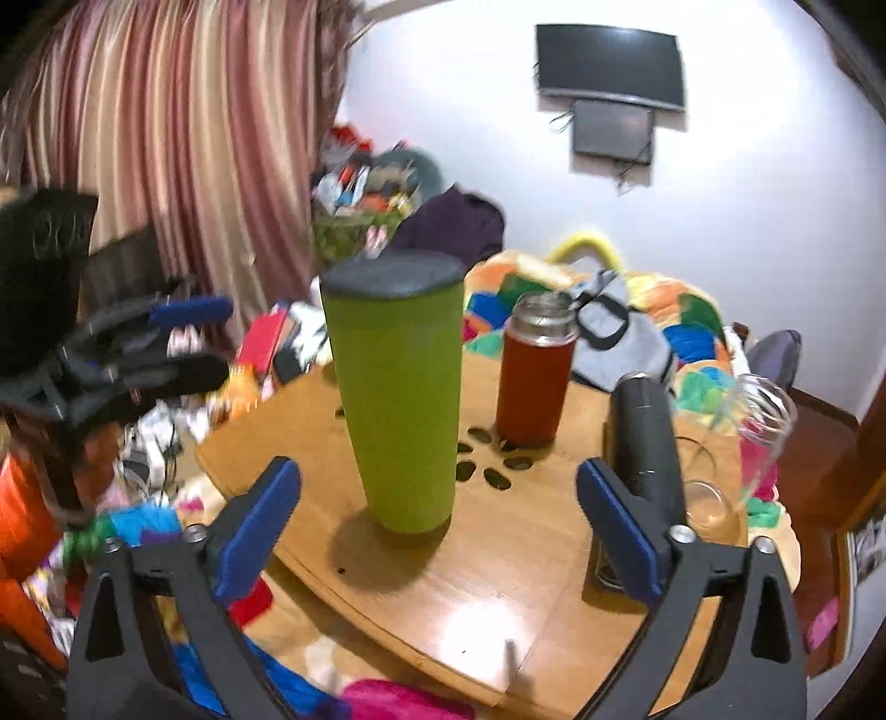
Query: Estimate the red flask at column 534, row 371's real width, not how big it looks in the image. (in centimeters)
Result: Around 5.8 centimeters, I'd say.
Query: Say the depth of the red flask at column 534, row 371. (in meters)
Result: Roughly 0.261 meters from the viewpoint.
